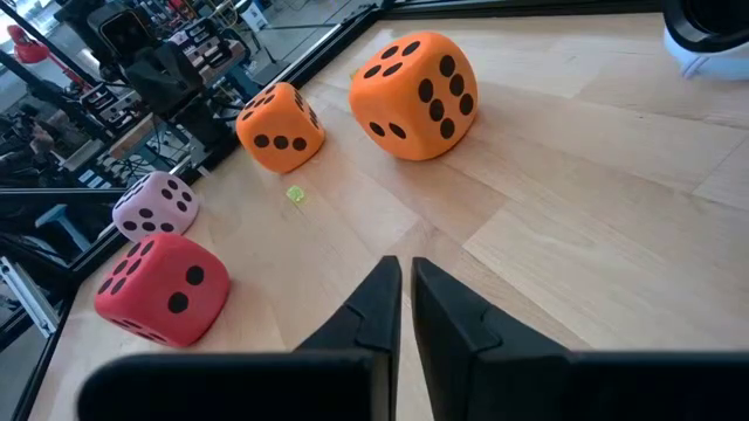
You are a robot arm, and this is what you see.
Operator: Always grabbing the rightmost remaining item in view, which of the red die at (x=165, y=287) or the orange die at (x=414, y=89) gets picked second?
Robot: the red die
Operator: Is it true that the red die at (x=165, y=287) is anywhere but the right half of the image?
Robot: yes
